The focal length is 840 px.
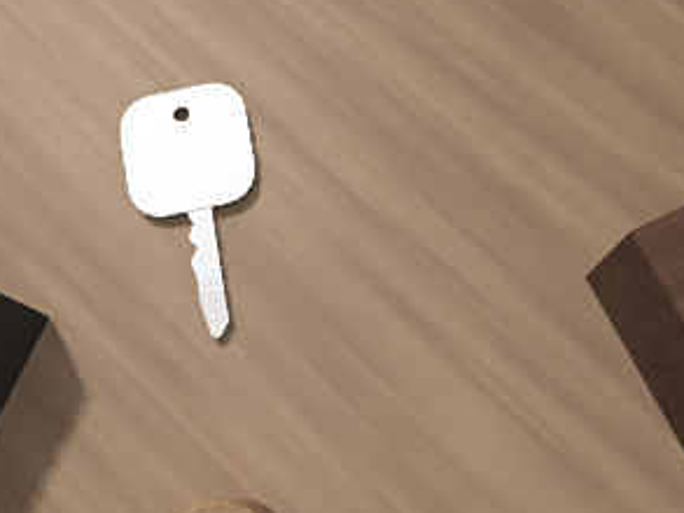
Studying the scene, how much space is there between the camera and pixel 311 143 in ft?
0.606

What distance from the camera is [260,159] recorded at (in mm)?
184

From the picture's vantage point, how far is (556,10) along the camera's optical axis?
19.0cm

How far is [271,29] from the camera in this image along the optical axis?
0.192m

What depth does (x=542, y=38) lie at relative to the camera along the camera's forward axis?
188 mm

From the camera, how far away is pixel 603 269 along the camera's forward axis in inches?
6.38

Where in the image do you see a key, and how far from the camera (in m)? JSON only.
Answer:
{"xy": [192, 173], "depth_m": 0.181}

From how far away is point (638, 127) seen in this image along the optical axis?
0.182m

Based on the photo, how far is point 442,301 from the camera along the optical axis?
174 mm

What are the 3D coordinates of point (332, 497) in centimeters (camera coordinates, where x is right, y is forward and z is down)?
(-0.2, 16.5, 4.8)

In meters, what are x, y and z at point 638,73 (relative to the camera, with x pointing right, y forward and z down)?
(0.062, 0.185, -0.038)
